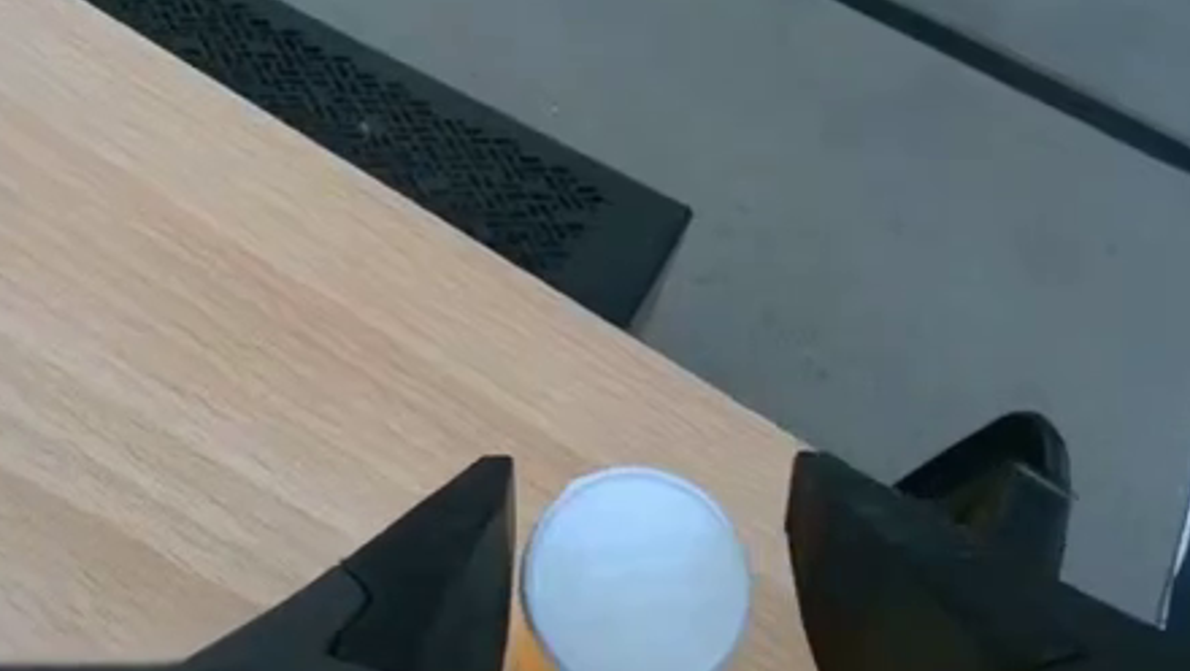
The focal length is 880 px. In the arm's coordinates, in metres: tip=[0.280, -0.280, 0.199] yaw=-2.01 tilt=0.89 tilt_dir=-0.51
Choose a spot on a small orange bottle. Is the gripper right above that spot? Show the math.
Small orange bottle: at (634, 585)
Going straight down, the gripper lands at: (655, 493)
Error right in the picture: about -0.004 m
Error up in the picture: about -0.013 m
Picture right, in the arm's axes = (cos(yaw), sin(yaw)) = (cos(-2.01), sin(-2.01)) = (-0.425, -0.905)
Picture up, in the arm's axes = (-sin(yaw), cos(yaw)) = (0.905, -0.425)
Move = error right * picture right + error up * picture up = -0.004 * (-0.425, -0.905) + (-0.013) * (0.905, -0.425) = (-0.010, 0.009) m
New position = tip + move = (0.280, -0.280) + (-0.010, 0.009) = (0.270, -0.271) m
Length of the move = sqrt((-0.010)^2 + 0.009^2) = 0.013 m
Lined up (within 0.02 m)? 0.013 < 0.02, so yes
